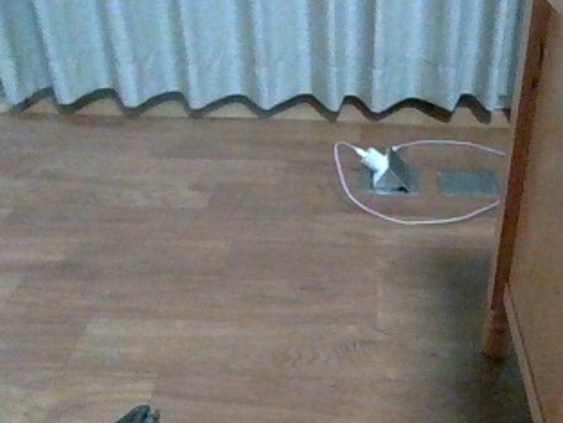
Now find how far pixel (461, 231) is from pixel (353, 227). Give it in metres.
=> The estimated distance from pixel (461, 231) to pixel (353, 227) is 0.2 meters.
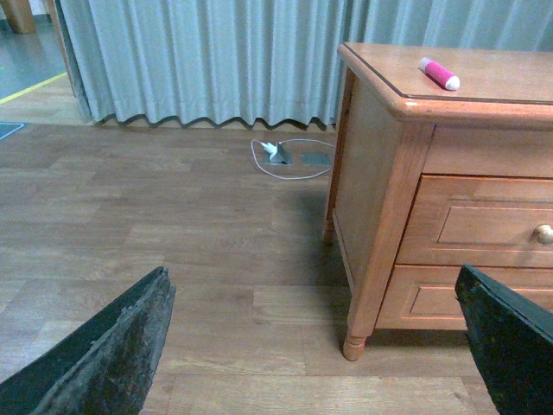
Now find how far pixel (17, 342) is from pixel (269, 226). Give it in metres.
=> The estimated distance from pixel (17, 342) to pixel (269, 226) is 0.7 meters.
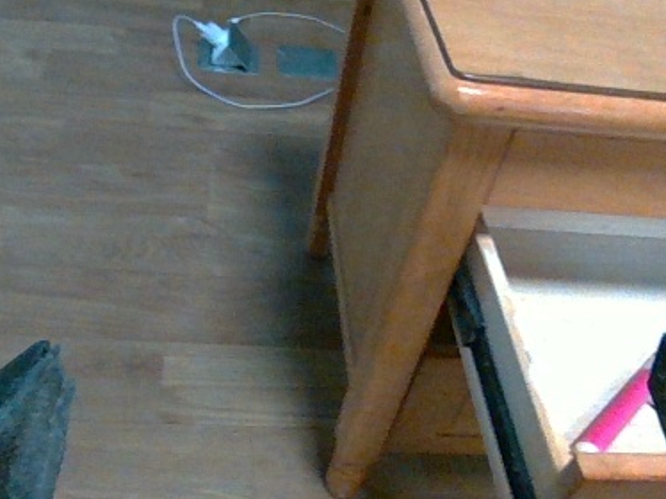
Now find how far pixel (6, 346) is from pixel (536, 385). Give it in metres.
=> The estimated distance from pixel (6, 346) to pixel (536, 385) is 0.7 meters.
